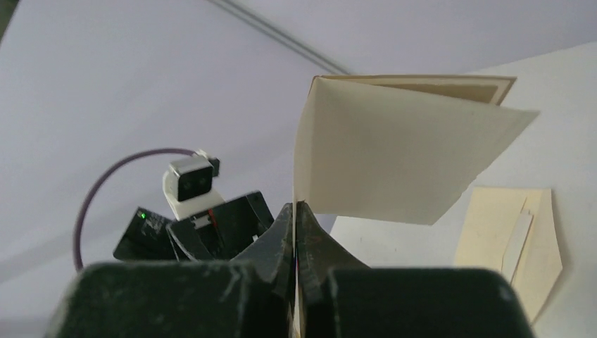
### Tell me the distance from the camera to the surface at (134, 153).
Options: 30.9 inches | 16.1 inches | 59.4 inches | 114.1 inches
30.9 inches

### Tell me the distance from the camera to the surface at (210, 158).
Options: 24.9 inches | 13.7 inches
13.7 inches

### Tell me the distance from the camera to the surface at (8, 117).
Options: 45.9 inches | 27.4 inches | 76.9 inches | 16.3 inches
27.4 inches

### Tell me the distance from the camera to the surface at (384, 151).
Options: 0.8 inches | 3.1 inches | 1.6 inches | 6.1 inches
6.1 inches

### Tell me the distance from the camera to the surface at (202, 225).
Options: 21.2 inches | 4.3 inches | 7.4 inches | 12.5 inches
12.5 inches

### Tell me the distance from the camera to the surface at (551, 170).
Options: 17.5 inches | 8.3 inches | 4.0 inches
17.5 inches

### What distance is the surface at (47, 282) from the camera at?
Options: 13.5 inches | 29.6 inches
29.6 inches

